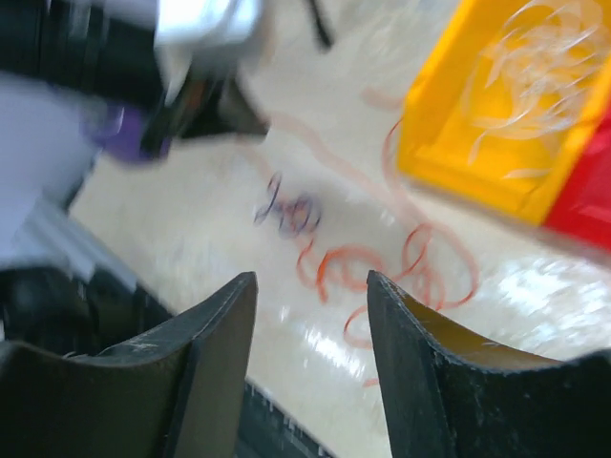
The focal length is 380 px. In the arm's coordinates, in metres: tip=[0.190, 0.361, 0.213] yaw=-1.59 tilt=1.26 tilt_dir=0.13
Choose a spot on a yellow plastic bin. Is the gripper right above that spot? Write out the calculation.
Yellow plastic bin: pixel (497, 155)
Spot straight below the gripper: (408, 328)
Offset right in the picture ≈ 0.090 m
Offset up in the picture ≈ 0.137 m
Picture right, in the arm's axes = (cos(yaw), sin(yaw)) = (cos(-1.59), sin(-1.59)) = (-0.019, -1.000)
Picture up, in the arm's axes = (-sin(yaw), cos(yaw)) = (1.000, -0.019)
Move = offset right * picture right + offset up * picture up = 0.090 * (-0.019, -1.000) + 0.137 * (1.000, -0.019) = (0.135, -0.093) m
Goal = tip + move = (0.190, 0.361) + (0.135, -0.093) = (0.325, 0.268) m
Length of the move = sqrt(0.135^2 + (-0.093)^2) = 0.164 m
Lined up (within 0.02 m)? 0.164 >= 0.02, so no
